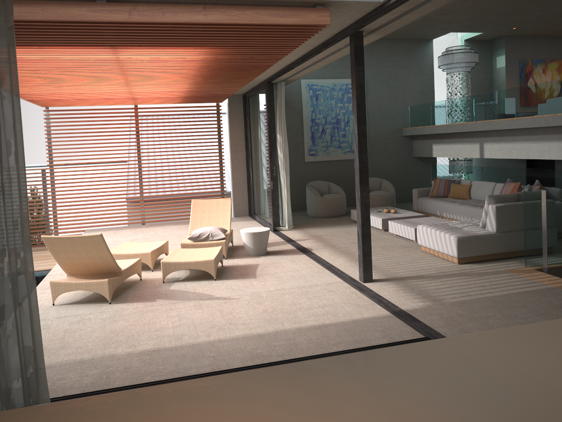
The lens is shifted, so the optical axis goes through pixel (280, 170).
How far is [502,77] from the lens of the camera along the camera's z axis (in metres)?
13.1

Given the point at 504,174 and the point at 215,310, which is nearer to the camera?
the point at 215,310

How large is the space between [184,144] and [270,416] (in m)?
16.4

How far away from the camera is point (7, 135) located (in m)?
3.07

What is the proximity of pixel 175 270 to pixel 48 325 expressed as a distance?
1.68 m

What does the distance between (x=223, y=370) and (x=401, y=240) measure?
501 cm

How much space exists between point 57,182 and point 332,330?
15.8m

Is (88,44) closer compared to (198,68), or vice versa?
(88,44)

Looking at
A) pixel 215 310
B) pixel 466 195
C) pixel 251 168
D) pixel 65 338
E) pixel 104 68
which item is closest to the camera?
pixel 65 338

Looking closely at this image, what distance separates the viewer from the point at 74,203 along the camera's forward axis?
16320mm

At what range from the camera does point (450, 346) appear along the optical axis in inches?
70.7

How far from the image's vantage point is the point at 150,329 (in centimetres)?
462

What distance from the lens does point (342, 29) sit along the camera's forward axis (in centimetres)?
550

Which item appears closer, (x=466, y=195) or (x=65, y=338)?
(x=65, y=338)

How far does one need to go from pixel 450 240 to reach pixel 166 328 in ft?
12.5

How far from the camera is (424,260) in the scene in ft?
21.9

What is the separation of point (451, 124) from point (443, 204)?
208 centimetres

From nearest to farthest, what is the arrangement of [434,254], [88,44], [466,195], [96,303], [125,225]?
[88,44] < [96,303] < [434,254] < [466,195] < [125,225]

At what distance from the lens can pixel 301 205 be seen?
40.1ft

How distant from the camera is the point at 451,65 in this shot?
1261cm

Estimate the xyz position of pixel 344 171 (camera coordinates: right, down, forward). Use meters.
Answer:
(1.63, 0.02, 12.49)

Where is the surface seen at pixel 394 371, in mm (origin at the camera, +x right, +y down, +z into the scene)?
(383, 674, 1629)

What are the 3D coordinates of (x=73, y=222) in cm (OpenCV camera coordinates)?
(-651, 163, 1524)
